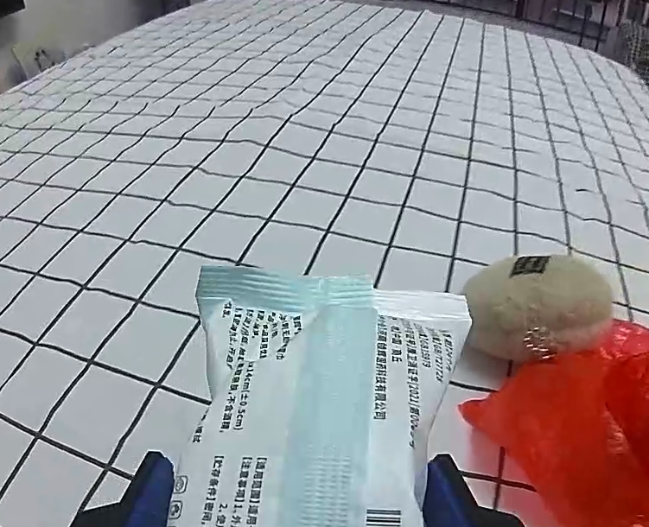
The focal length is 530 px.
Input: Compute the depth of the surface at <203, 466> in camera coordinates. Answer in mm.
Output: 99
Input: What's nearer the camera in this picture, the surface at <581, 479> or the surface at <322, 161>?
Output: surface at <581, 479>
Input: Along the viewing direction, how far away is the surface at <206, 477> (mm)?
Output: 97
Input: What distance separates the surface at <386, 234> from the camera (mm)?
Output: 332
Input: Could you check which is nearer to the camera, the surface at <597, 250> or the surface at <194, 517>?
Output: surface at <194, 517>
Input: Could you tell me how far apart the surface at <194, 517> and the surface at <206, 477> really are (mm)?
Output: 9
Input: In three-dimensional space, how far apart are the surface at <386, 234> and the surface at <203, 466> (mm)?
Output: 248
